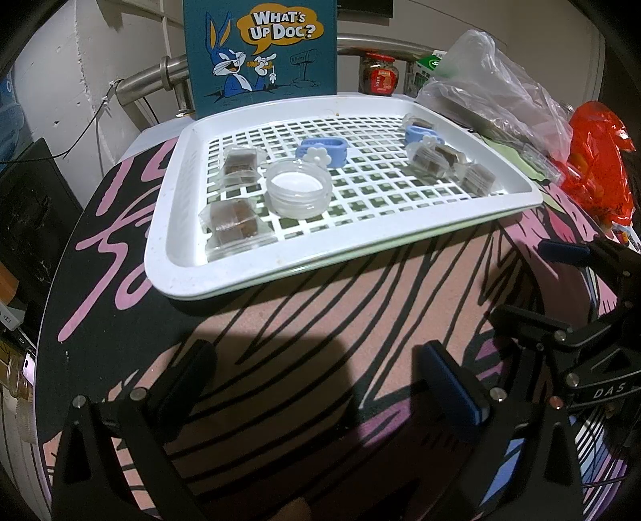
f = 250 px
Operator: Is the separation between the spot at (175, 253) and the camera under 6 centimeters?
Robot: nope
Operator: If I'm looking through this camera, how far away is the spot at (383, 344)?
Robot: about 12 centimeters
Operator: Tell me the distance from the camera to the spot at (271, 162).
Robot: about 20 centimeters
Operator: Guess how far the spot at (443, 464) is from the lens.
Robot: about 8 centimeters
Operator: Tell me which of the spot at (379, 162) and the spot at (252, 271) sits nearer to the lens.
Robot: the spot at (252, 271)
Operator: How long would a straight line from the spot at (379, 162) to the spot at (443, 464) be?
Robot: about 22 centimeters
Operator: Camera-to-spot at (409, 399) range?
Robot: about 10 centimeters
